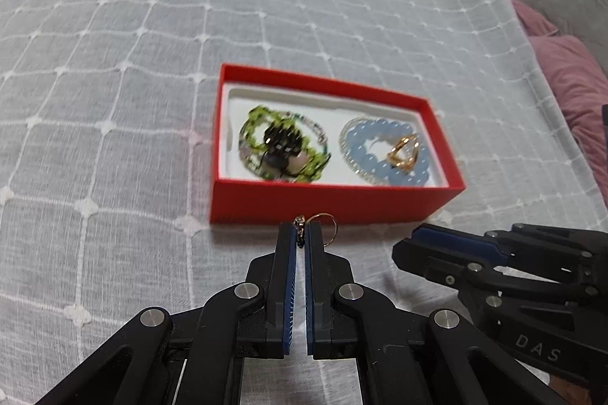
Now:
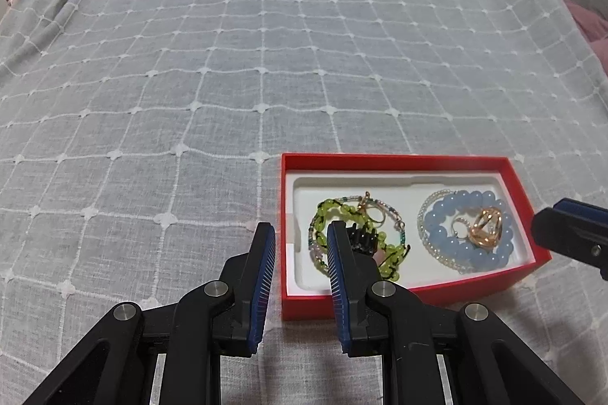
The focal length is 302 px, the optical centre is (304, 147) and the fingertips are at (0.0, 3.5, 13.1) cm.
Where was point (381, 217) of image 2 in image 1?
[306, 131]
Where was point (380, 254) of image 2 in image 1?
[303, 155]
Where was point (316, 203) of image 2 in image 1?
[248, 110]
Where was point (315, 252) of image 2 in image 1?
[244, 151]
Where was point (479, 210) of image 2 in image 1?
[398, 139]
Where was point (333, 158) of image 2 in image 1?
[268, 73]
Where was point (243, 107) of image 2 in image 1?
[187, 35]
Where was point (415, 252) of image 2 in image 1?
[336, 163]
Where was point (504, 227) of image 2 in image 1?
[420, 155]
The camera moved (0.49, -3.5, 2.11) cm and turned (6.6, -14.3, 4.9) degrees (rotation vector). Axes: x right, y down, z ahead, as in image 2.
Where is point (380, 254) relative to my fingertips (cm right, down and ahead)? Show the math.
Same point in image 1: (303, 155)
Lens distortion: too large to triangulate
Depth: about 16.1 cm
Right of the camera: about 4.3 cm
Down from the camera: about 6.2 cm
From the fingertips = (right, down, depth) - fingertips = (4.3, 6.2, 16.1) - (0.0, 3.5, 13.1) = (4.3, 2.7, 3.0) cm
Would the fingertips close on that exact spot? no
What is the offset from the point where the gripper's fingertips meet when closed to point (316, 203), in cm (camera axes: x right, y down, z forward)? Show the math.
Same point in image 1: (248, 110)
Lens distortion: small
Without the rotation = (248, 110) rotated by (-6.6, 14.3, -4.9) degrees = (323, 147)
Disparity in y = 147 - 203 = -56 px
Pixels from centre = 147 - 147 = 0 px
Depth = (focal length * move down - pixels from centre * move ahead) / disparity = (302 * (-3.5) - 0 * 2.11) / (-56) = (-1057 - 0) / (-56) = -1057 / (-56) = 18.9 cm
Right of the camera = (x - centre x) * depth / focal length = (316 - 304) * 18.9 / 302 = 0.8 cm
Down from the camera = (y - centre y) * depth / focal length = (203 - 147) * 18.9 / 302 = 3.5 cm
From the fingertips = (right, down, depth) - fingertips = (0.8, 3.5, 18.9) - (0.0, 3.5, 13.1) = (0.8, 0.0, 5.8) cm
Would the fingertips close on that exact spot? no
